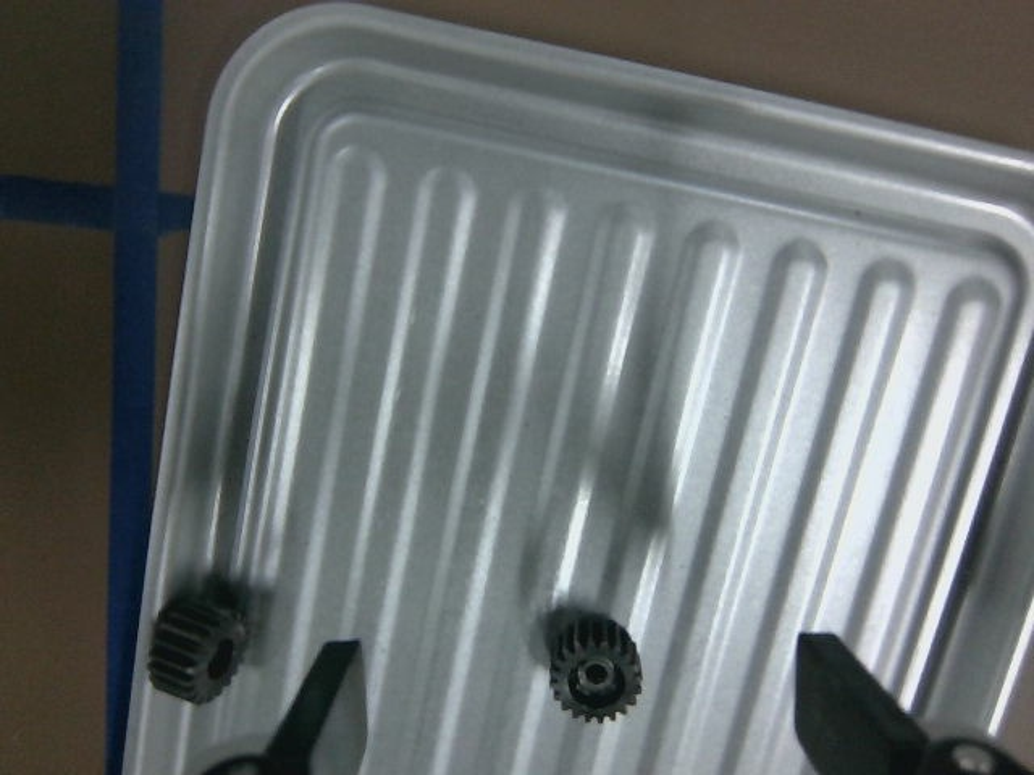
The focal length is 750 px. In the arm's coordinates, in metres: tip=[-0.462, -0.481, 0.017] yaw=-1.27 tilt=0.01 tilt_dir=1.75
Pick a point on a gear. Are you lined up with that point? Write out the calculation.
Gear: pixel (593, 661)
Going straight down, the gripper lands at: (570, 618)
Gap right in the picture ≈ 0.005 m
Gap up in the picture ≈ -0.008 m
Picture right, in the arm's axes = (cos(yaw), sin(yaw)) = (cos(-1.27), sin(-1.27)) = (0.296, -0.955)
Picture up, in the arm's axes = (-sin(yaw), cos(yaw)) = (0.955, 0.296)
Move = gap right * picture right + gap up * picture up = 0.005 * (0.296, -0.955) + (-0.008) * (0.955, 0.296) = (-0.006, -0.007) m
Target = tip + move = (-0.462, -0.481) + (-0.006, -0.007) = (-0.468, -0.488) m
Distance to move = sqrt((-0.006)^2 + (-0.007)^2) = 0.009 m
Lined up (within 0.02 m)? 0.009 < 0.02, so yes
